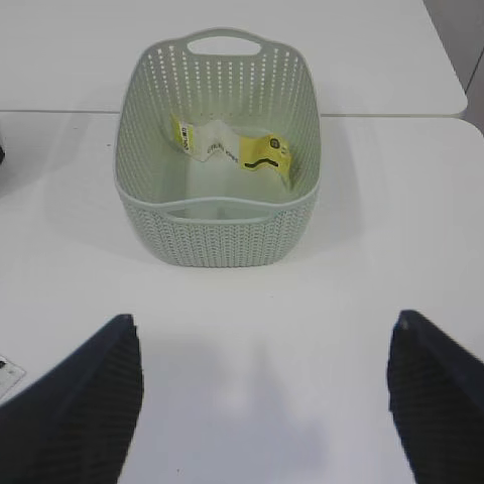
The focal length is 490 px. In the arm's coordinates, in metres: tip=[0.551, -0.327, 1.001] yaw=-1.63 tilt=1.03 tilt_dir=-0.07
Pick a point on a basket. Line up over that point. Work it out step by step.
Basket: pixel (192, 224)
Going straight down, the gripper lands at: (250, 473)
Error right in the image ≈ -0.042 m
Error up in the image ≈ 0.149 m
Image right, in the arm's axes = (cos(yaw), sin(yaw)) = (cos(-1.63), sin(-1.63)) = (-0.059, -0.998)
Image up, in the arm's axes = (-sin(yaw), cos(yaw)) = (0.998, -0.059)
Move = error right · image right + error up · image up = -0.042 · (-0.059, -0.998) + 0.149 · (0.998, -0.059) = (0.151, 0.033) m
New position = tip + move = (0.551, -0.327) + (0.151, 0.033) = (0.702, -0.294) m
Distance to move = √(0.151² + 0.033²) = 0.155 m
Already lined up (within 0.02 m)? 0.155 ≥ 0.02, so no
